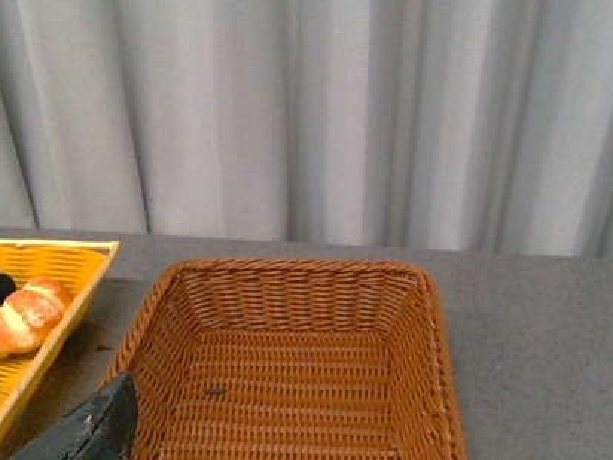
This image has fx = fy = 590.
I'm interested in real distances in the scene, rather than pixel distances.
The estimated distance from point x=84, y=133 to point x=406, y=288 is three hundred ninety-five millimetres.
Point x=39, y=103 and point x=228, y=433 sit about four hundred twenty-one millimetres from each other.
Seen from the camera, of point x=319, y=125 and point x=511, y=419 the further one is point x=319, y=125.
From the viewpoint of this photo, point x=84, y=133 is six hundred sixty-one millimetres away.
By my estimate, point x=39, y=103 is six hundred forty-one millimetres from the camera.
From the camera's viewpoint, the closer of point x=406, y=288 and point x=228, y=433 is point x=228, y=433.
